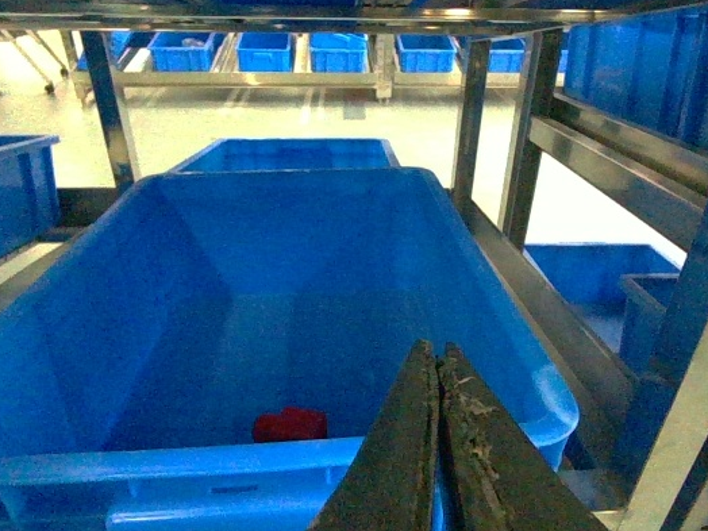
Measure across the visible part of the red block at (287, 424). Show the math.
Physical size ≈ 5.9 cm
Edges: (255, 426), (326, 422)
Apparent size = √((326 − 255)² + (426 − 422)²) = 71 px
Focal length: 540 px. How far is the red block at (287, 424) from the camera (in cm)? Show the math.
Distance = focal length × physical size ÷ apparent size = 540 × 5.9 ÷ 71 = 44.9 cm
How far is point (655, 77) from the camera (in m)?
0.732
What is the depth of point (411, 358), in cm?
9.0
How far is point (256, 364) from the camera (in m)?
0.572
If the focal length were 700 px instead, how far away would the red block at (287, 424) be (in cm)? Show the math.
Distance = focal length × physical size ÷ apparent size = 700 × 5.9 ÷ 71 = 58.2 cm
